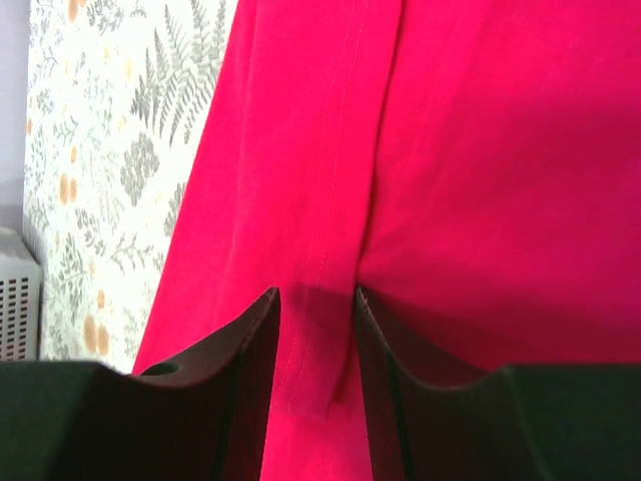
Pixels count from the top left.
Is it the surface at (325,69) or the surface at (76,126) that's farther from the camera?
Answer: The surface at (76,126) is farther.
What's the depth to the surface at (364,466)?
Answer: The camera is 151 mm from the surface at (364,466).
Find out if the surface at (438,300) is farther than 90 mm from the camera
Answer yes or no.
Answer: Yes
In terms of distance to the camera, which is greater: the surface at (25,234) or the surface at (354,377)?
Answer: The surface at (25,234) is further.
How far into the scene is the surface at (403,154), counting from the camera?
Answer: 135 mm or so.
